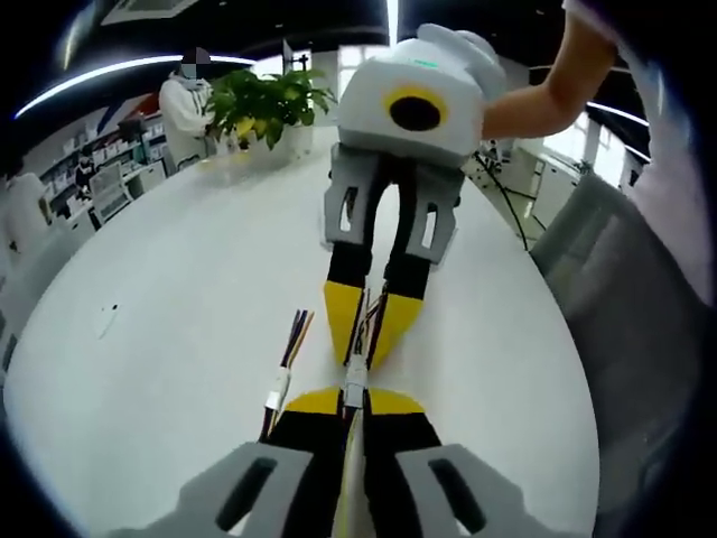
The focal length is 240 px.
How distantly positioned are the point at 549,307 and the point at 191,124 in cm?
162.5

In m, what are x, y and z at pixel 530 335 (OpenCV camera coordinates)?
(0.174, 0.059, 0.187)

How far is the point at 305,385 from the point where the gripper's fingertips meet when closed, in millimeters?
59

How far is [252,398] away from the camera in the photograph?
148 mm

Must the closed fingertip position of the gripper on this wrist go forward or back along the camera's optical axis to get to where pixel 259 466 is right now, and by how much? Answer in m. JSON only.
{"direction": "back", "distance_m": 0.080}

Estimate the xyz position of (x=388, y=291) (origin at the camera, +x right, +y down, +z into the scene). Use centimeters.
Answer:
(1.7, 0.8, 13.2)

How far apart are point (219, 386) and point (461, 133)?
9.28 inches

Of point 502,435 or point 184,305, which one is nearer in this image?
point 502,435

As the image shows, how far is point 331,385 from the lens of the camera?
16.1 cm

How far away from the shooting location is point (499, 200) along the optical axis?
8.167ft

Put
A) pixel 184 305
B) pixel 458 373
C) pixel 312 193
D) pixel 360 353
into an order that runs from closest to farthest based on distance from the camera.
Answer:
pixel 360 353 → pixel 458 373 → pixel 184 305 → pixel 312 193

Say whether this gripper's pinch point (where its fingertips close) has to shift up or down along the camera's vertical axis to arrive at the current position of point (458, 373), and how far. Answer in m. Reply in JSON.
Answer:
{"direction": "down", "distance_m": 0.027}

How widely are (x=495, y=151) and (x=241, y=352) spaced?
142.06 inches

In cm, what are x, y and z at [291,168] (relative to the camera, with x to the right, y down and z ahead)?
(-18.1, -29.7, 58.3)

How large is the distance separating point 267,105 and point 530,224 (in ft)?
9.378

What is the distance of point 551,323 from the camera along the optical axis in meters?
0.195

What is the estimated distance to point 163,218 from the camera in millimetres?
406

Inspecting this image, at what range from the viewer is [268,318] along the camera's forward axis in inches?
8.17

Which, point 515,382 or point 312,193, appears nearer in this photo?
point 515,382

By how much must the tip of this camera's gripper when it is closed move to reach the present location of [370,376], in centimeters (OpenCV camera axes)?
(1.2, 2.4, 4.4)

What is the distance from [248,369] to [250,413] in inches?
1.52

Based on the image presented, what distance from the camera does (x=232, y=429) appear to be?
12.7 cm

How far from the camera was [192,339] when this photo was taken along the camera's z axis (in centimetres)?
18.3

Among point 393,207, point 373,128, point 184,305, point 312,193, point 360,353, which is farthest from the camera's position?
point 312,193

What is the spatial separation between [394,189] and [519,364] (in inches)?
15.19

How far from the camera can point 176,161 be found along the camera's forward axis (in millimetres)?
1026
